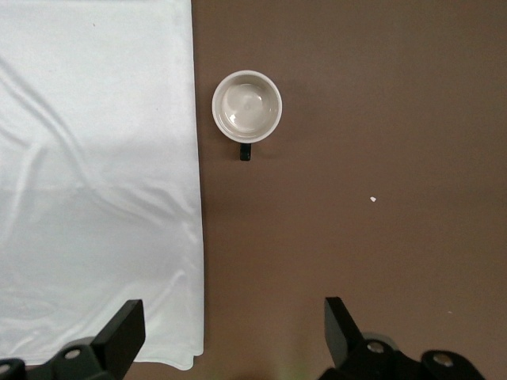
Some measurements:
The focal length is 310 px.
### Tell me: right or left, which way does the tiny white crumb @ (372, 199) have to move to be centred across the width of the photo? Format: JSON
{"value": "left"}

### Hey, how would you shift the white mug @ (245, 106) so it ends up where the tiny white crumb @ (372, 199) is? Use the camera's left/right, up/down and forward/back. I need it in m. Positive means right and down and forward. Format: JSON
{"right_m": 0.221, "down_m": 0.150, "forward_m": 0.043}

